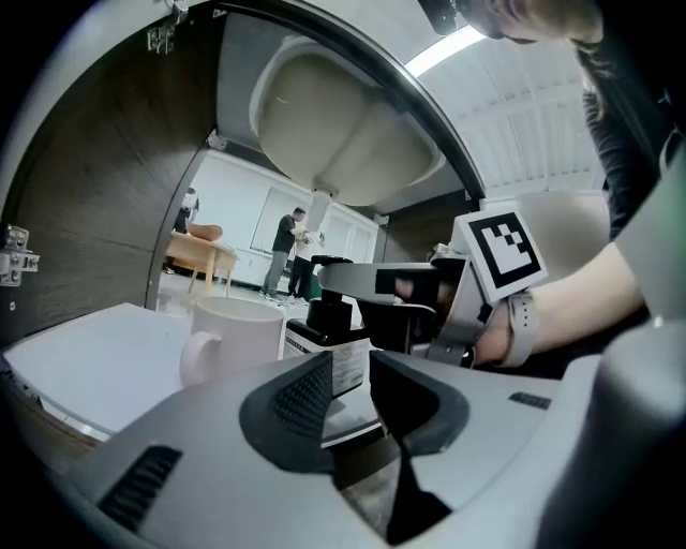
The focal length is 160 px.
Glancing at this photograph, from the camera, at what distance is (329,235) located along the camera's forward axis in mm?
4426

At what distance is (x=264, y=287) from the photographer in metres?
2.504

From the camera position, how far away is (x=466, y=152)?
0.941ft

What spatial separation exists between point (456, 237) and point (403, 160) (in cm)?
32.4

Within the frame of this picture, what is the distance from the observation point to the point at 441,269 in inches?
4.31

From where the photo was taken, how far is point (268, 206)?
3.498m

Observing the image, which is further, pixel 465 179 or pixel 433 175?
pixel 433 175

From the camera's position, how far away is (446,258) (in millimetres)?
102

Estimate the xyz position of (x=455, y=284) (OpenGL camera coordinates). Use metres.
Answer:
(0.082, -0.007, -0.106)

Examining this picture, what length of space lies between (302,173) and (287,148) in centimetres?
6.9

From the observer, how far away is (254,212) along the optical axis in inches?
130.23

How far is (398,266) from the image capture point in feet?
0.395

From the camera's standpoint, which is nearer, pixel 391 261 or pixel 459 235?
pixel 459 235

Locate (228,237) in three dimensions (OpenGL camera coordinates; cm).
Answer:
(-248.5, 80.1, -301.2)

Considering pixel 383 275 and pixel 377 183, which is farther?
pixel 377 183

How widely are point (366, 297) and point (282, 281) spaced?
3772mm

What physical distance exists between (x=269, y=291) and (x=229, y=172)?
9.870ft

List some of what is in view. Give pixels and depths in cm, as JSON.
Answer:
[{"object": "bottle", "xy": [328, 321], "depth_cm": 14.2}, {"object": "mug", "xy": [232, 337], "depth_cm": 9.7}]
